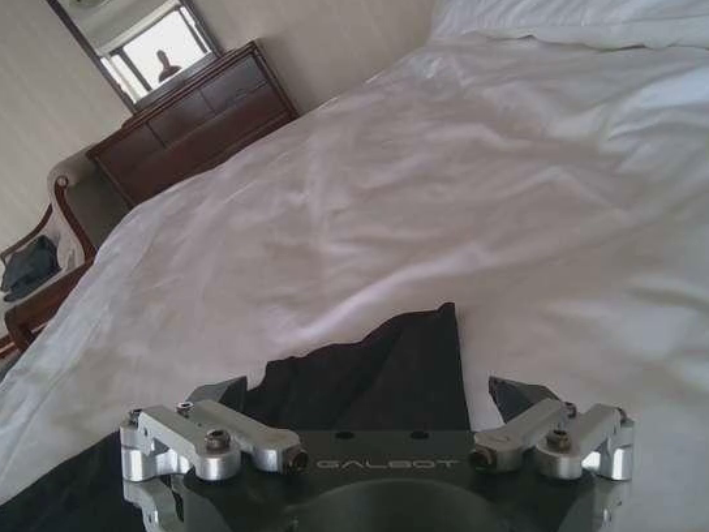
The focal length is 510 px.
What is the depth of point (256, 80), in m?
2.83
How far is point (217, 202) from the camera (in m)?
1.07
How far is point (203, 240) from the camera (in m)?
0.90
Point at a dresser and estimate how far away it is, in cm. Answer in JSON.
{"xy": [233, 102], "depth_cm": 287.2}
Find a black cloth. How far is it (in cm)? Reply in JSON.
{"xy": [71, 526], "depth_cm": 41.6}
